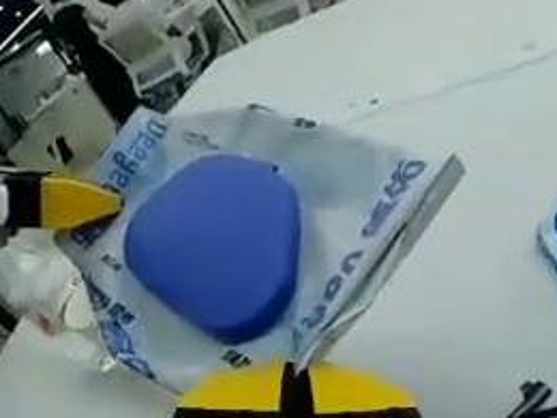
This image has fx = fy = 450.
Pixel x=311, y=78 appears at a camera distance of 69.3 centimetres.
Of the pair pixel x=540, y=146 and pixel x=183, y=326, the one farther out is pixel x=540, y=146.
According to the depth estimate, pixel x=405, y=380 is 24.6 centimetres from the camera.
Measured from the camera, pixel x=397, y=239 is 12.8 centimetres away.
